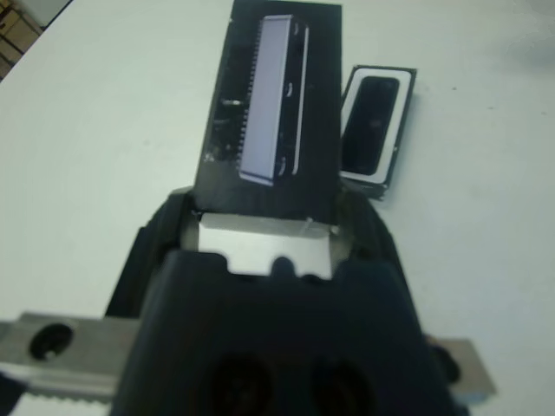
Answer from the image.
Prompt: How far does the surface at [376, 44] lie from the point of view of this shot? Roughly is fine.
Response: Around 24 centimeters.

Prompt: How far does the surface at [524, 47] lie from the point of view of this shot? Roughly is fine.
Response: Around 20 centimeters.

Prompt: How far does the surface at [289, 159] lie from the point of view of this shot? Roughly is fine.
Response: Around 10 centimeters.

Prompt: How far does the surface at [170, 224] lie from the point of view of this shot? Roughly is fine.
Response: Around 8 centimeters.

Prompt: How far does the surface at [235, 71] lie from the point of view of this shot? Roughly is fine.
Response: Around 11 centimeters.

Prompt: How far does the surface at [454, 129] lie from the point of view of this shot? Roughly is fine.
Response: Around 19 centimeters.

